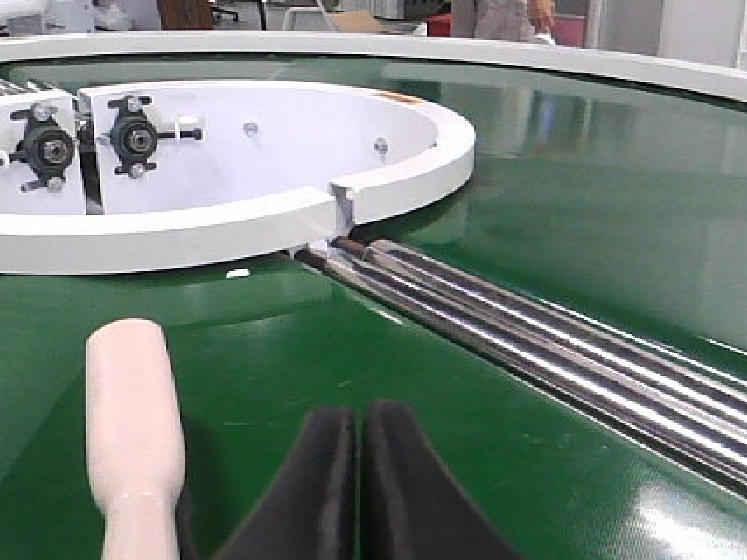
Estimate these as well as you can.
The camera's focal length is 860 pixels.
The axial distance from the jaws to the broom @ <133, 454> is 0.180 m.
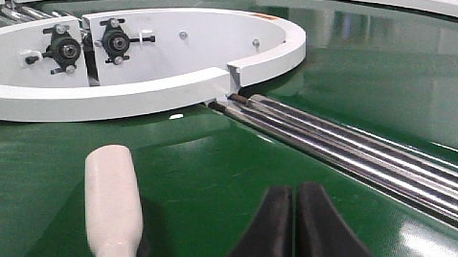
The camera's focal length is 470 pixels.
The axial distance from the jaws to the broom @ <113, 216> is 0.175 m.
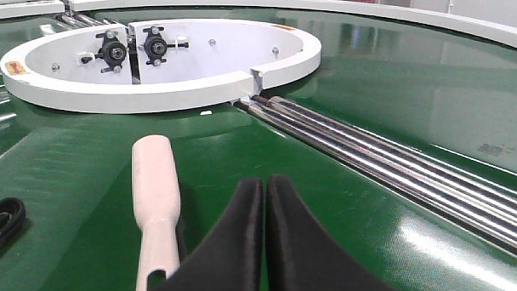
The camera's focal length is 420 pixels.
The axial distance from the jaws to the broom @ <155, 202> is 0.178 m.
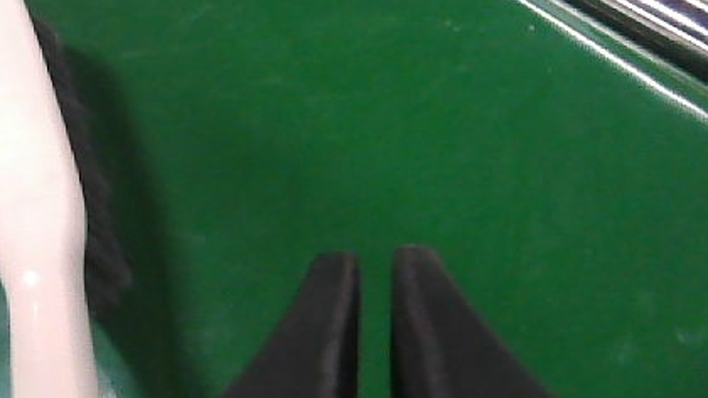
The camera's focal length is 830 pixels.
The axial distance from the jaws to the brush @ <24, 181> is 0.166 m.
